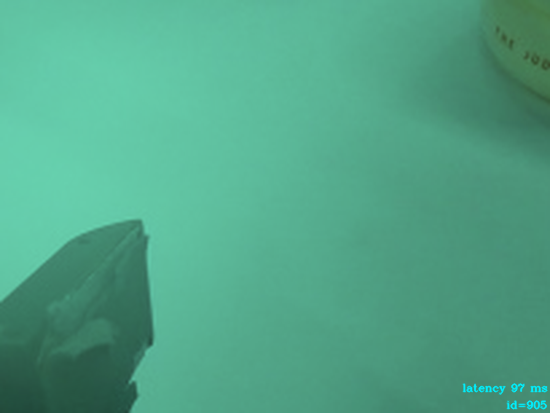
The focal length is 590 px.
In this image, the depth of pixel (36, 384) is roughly 7 cm.
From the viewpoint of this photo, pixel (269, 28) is 27 cm away.
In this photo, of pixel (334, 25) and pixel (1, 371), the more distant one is pixel (334, 25).
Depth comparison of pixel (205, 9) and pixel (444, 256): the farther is pixel (205, 9).
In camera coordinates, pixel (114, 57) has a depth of 28 cm.
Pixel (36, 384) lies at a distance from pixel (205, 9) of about 26 cm.
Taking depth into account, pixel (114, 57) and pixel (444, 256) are 19 cm apart.
